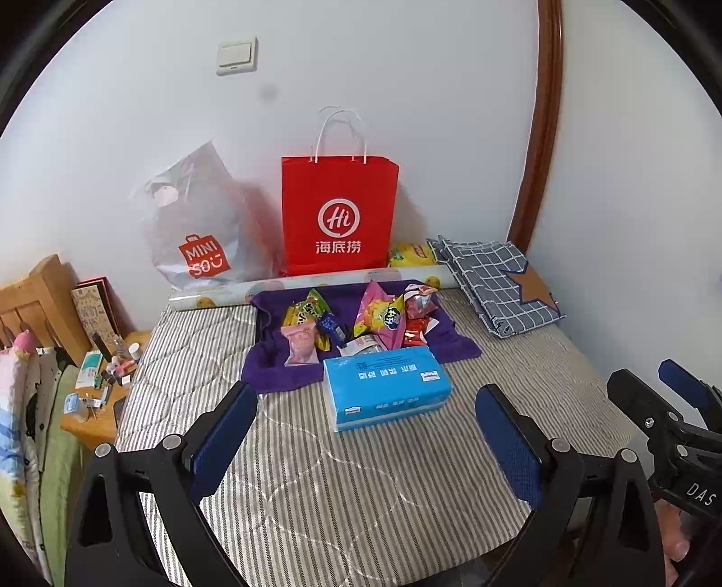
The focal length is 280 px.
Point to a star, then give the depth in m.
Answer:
(532, 287), 0.613 m

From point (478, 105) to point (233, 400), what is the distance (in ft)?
2.593

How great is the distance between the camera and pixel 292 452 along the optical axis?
12.01 inches

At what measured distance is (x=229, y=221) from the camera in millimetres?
450

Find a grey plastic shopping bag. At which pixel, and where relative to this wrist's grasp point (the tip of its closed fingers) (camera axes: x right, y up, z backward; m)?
[194,226], offset (-0.311, 0.183, -0.293)

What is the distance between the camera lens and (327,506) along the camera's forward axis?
0.253 metres

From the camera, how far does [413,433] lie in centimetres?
34.0

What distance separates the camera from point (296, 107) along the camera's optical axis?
472mm

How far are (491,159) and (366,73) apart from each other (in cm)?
40.8

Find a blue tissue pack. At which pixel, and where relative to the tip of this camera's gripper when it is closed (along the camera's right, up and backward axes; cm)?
(386,389), offset (2.7, -6.6, -20.1)

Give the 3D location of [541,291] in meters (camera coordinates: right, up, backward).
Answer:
(0.449, 0.039, -0.606)

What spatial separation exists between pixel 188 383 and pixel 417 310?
39.9cm

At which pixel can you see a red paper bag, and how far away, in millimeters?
(340, 215), 536 millimeters

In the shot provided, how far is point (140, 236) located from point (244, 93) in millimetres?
439

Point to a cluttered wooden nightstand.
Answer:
(104, 384)

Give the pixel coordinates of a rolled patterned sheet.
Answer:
(307, 282)

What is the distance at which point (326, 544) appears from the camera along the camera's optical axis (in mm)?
214

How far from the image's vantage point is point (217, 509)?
0.736 ft

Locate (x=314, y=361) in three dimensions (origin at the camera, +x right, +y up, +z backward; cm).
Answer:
(-7.7, -8.2, -41.6)

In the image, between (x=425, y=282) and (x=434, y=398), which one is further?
(x=425, y=282)

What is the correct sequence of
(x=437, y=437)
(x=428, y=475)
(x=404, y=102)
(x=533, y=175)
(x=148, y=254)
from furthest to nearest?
(x=533, y=175) → (x=148, y=254) → (x=404, y=102) → (x=437, y=437) → (x=428, y=475)

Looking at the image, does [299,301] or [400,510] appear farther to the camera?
[299,301]

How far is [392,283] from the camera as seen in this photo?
22.92 inches
